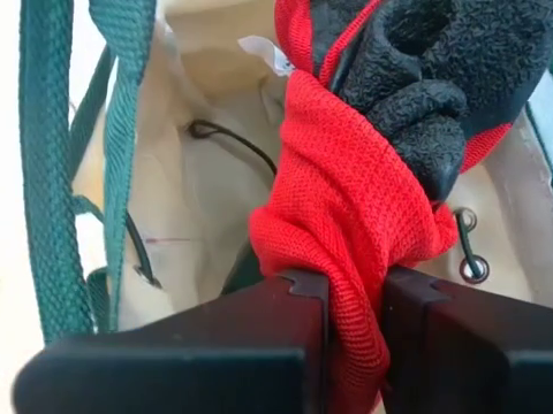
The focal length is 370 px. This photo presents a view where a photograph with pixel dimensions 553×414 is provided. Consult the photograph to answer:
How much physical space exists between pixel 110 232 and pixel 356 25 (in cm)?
8.0

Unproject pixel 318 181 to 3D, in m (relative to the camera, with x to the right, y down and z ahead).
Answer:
(0.009, -0.006, 0.082)

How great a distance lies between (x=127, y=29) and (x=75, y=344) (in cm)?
7.6

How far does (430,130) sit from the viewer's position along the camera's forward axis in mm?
82

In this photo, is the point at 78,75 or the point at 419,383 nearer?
the point at 419,383

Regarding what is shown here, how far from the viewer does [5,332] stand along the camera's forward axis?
0.618 ft

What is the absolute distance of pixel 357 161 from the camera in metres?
0.079

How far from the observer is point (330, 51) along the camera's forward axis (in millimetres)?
89

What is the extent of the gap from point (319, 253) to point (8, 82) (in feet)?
0.727

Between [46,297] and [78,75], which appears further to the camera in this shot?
[78,75]

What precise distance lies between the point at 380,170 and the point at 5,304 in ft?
0.646

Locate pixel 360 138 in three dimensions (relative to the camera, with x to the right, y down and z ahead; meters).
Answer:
(0.018, -0.015, 0.079)

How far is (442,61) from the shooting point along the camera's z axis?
8.2 centimetres

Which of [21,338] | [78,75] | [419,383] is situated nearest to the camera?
[419,383]

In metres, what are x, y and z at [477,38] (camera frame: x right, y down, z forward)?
(0.045, -0.038, 0.080)

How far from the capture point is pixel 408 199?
0.079 meters

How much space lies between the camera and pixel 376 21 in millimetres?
82

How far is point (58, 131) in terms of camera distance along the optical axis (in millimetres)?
83

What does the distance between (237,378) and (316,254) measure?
0.045m

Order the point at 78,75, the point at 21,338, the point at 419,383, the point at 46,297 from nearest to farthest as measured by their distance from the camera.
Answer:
the point at 419,383, the point at 46,297, the point at 21,338, the point at 78,75

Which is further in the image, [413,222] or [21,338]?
[21,338]

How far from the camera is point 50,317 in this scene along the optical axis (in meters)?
0.079
